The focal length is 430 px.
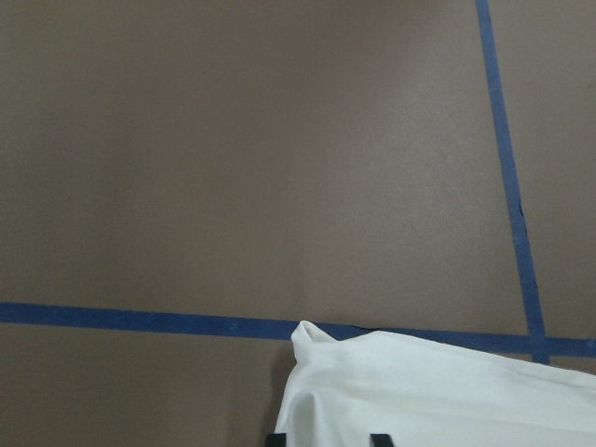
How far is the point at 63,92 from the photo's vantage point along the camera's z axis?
0.268 m

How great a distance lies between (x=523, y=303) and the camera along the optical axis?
0.795 ft

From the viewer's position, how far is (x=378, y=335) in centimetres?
21.8

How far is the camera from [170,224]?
0.242 m

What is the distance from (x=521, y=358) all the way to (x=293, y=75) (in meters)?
0.217

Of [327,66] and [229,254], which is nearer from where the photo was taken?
[229,254]

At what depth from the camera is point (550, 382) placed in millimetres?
223

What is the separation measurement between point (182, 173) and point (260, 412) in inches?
5.43

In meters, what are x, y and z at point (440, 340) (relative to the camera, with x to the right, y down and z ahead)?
(0.075, 0.061, 0.229)

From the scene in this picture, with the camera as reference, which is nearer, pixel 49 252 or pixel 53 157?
pixel 49 252

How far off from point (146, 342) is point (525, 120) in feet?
0.898

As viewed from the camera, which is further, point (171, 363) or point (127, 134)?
point (127, 134)

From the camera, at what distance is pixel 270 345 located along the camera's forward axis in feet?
0.728

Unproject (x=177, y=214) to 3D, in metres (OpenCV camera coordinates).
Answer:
(-0.068, -0.006, 0.244)

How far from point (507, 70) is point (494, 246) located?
138mm

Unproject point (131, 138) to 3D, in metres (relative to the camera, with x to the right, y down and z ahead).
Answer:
(-0.100, -0.053, 0.261)

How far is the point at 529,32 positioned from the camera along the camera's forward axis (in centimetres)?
32.3

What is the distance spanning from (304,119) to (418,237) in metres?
0.102

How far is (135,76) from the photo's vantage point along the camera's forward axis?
0.277 metres

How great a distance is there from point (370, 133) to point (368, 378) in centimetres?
14.9

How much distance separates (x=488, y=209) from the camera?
0.863ft

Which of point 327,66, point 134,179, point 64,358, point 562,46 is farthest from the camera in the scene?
point 562,46

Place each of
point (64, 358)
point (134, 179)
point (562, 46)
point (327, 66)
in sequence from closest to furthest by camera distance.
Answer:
point (64, 358), point (134, 179), point (327, 66), point (562, 46)
